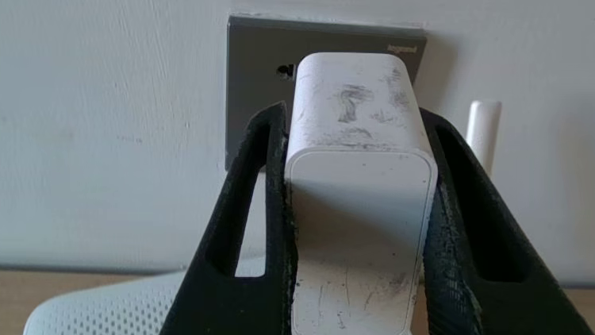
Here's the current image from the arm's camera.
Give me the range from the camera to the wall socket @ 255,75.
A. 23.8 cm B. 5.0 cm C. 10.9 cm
A.

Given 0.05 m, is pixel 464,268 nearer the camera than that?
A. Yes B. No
B.

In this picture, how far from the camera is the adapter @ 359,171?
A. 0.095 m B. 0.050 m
A.

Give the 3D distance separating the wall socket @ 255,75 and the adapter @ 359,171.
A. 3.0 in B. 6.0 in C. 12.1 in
B.

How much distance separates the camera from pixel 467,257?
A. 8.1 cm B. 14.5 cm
A.

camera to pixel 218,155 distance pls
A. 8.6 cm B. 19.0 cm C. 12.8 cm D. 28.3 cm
D.

